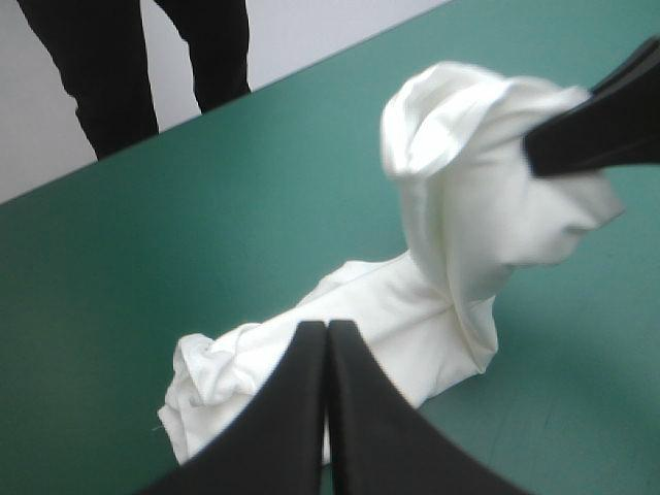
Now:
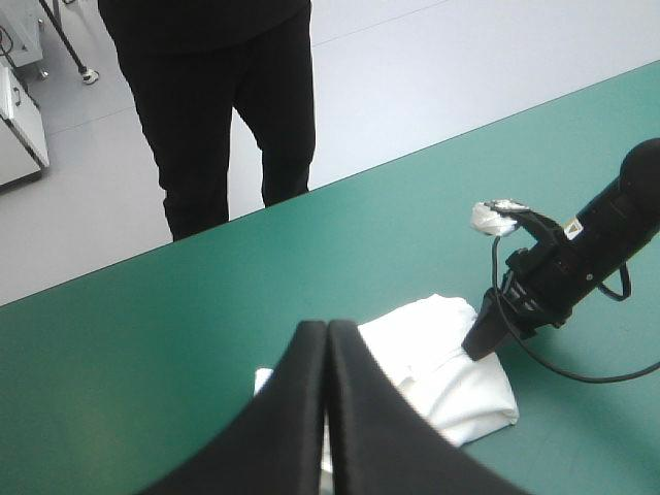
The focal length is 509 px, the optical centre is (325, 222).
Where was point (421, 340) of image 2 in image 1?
[375, 285]
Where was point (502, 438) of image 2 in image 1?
[469, 392]
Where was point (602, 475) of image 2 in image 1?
[581, 428]
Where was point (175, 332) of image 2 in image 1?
[81, 289]
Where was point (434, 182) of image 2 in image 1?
[388, 84]
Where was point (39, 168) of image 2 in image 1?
out of view
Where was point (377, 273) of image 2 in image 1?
[323, 204]
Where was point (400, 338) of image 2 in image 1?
[351, 284]
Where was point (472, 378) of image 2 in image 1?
[435, 327]
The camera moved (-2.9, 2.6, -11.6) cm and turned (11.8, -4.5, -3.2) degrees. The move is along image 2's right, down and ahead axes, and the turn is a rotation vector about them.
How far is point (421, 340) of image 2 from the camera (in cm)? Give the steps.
In image 1: (375, 285)
Lens distortion: small
Corrected for the turn = (375, 285) rotated by (-11.8, 4.5, 3.2) degrees = (413, 401)
Shift in y = 401 - 340 = 61 px
Pixels from centre = 401 - 222 = 179 px
Depth = (focal length × move down - pixels from centre × move ahead) / shift = (509 × 2.6 - 179 × (-11.6)) / 61 = (1323.4 - (-2076.4)) / 61 = 3399.8 / 61 = 55.7 cm
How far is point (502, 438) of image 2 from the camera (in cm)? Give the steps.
In image 1: (469, 392)
Lens distortion: small
Corrected for the turn = (469, 392) rotated by (-11.8, 4.5, 3.2) degrees = (516, 536)
Shift in y = 536 - 438 = 98 px
Pixels from centre = 536 - 222 = 314 px
Depth = (focal length × move down - pixels from centre × move ahead) / shift = (509 × 2.6 - 314 × (-11.6)) / 98 = (1323.4 - (-3642.4)) / 98 = 4965.8 / 98 = 50.7 cm
